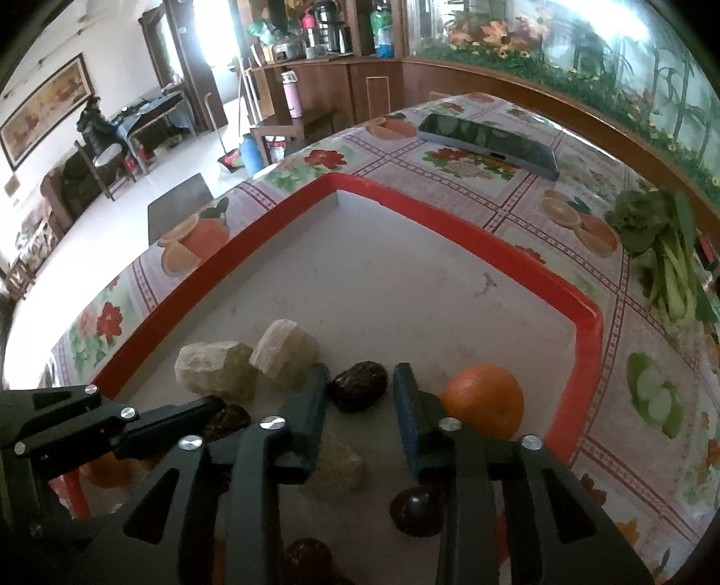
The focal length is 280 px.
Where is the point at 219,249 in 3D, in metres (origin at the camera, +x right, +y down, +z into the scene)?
(-0.083, -0.030, 0.149)

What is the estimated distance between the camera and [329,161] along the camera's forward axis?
0.234 meters

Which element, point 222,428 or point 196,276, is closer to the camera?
point 222,428

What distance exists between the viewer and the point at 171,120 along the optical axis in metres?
2.418

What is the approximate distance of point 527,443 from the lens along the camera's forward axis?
0.205 feet

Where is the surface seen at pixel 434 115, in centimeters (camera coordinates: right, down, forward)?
(9.4, -22.8, 27.7)

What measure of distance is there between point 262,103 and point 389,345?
204.4 centimetres

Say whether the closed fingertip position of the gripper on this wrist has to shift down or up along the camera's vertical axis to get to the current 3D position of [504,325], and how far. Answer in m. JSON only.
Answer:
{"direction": "up", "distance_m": 0.023}

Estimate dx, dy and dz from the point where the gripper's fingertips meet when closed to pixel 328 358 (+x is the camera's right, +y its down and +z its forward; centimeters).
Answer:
(-1.6, -0.8, 0.5)

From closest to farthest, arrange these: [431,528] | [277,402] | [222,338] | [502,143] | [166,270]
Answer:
[431,528], [277,402], [222,338], [166,270], [502,143]

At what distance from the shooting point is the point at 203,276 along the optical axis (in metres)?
0.147

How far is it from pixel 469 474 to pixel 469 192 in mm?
210

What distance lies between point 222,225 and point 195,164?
2609 millimetres

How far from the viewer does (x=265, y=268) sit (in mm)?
171

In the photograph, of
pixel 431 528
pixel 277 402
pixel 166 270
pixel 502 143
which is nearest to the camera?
pixel 431 528

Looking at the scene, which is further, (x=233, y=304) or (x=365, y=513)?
(x=233, y=304)

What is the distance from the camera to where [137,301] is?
0.535ft

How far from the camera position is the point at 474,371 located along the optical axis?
3.87 inches

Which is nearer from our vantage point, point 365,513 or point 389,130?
point 365,513

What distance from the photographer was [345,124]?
1.166 metres

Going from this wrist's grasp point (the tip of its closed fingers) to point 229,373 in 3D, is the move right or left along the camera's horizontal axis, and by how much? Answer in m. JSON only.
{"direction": "left", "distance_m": 0.059}

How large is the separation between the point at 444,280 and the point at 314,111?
1357 mm

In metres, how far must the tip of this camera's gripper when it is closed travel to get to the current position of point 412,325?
0.037

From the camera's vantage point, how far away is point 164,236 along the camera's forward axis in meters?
0.200

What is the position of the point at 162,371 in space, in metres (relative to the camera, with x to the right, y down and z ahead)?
(-0.120, 0.043, 0.134)

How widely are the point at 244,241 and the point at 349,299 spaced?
75 millimetres

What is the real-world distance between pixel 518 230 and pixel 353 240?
0.124 meters
